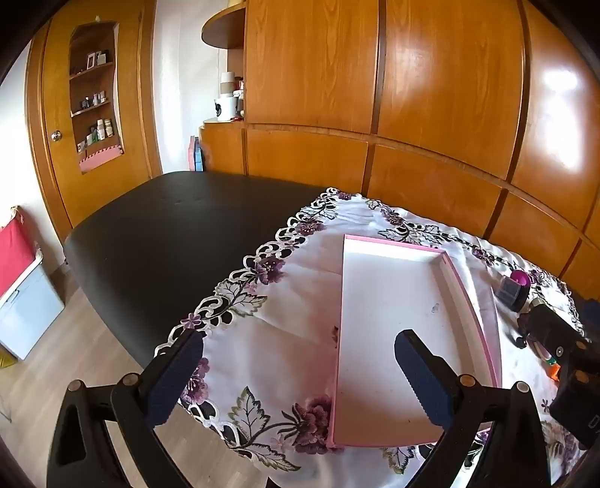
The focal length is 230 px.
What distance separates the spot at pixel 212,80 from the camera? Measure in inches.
38.9

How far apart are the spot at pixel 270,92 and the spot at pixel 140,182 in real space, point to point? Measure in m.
1.546

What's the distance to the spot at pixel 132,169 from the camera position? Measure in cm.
134.9

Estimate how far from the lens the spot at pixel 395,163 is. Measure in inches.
20.0

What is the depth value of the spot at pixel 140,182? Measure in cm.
146.9

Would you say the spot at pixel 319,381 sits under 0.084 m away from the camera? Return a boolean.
false

